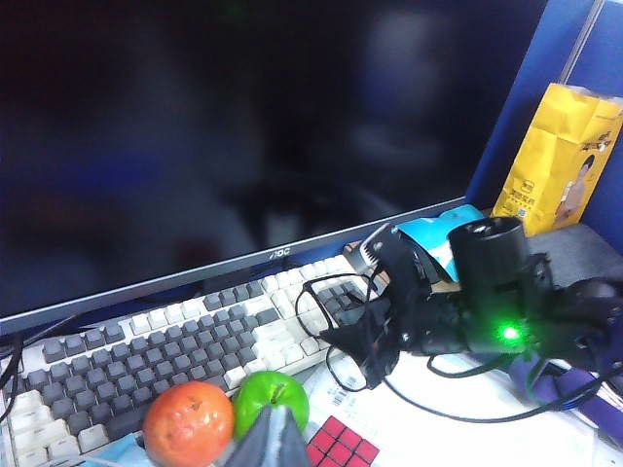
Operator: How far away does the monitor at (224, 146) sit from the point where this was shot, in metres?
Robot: about 0.340 metres
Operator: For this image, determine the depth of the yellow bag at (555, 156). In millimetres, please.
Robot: about 707 millimetres
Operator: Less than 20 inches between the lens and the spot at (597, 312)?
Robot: yes
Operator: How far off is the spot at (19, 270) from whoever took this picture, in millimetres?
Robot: about 303 millimetres
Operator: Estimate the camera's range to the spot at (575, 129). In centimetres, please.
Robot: about 67.5 centimetres
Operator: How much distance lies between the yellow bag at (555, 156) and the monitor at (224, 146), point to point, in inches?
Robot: about 22.9 inches
